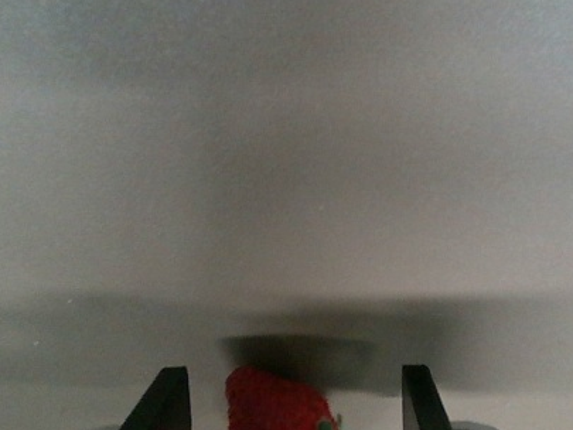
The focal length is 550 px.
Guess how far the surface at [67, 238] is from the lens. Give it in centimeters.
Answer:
roughly 15.6 cm
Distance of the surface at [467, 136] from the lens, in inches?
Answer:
roughly 5.0 in
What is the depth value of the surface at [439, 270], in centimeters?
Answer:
roughly 14.5 cm
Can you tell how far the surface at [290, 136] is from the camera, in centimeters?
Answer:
roughly 13.2 cm
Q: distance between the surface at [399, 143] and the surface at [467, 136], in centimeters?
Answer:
roughly 1.6 cm
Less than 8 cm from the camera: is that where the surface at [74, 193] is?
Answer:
no
